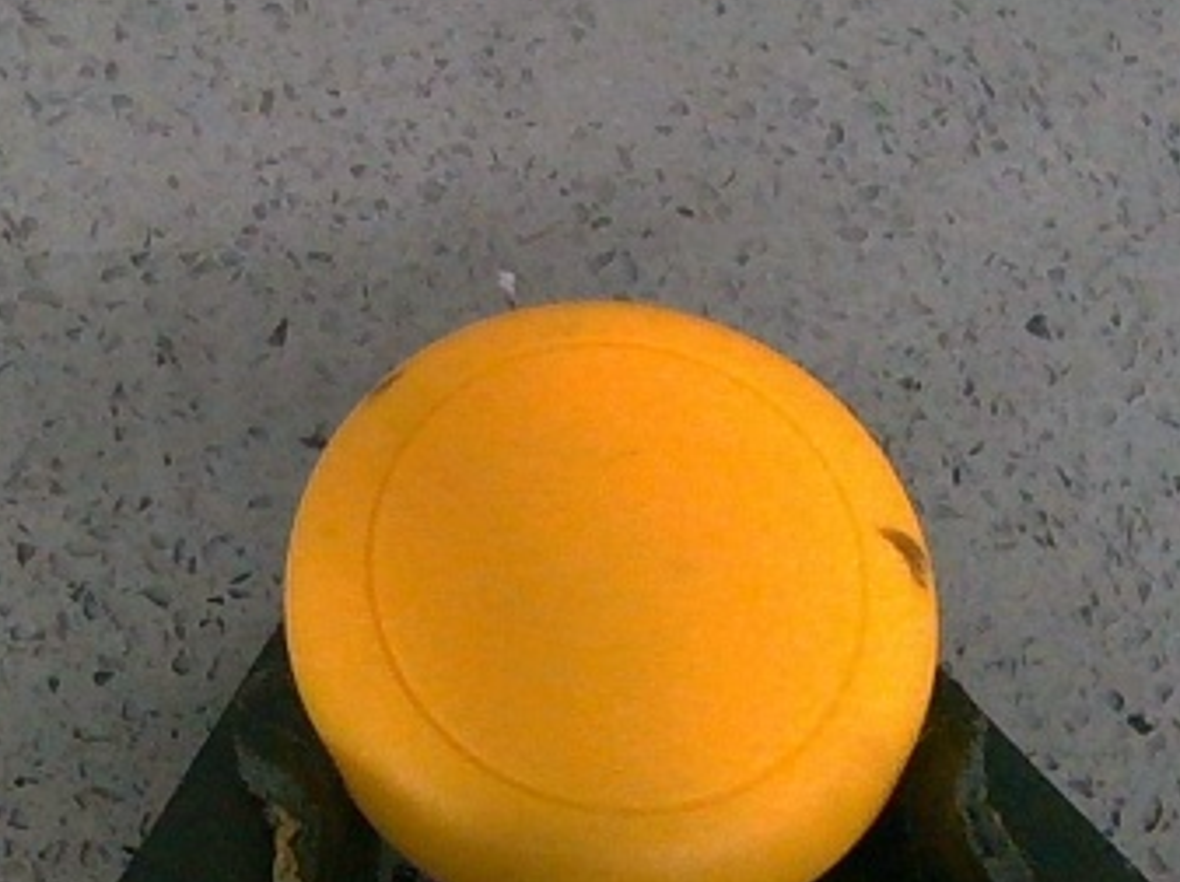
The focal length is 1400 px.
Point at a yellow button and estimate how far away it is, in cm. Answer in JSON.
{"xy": [614, 593], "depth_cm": 7.5}
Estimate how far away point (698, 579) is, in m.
0.075
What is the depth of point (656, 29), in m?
0.188
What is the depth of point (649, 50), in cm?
18.6
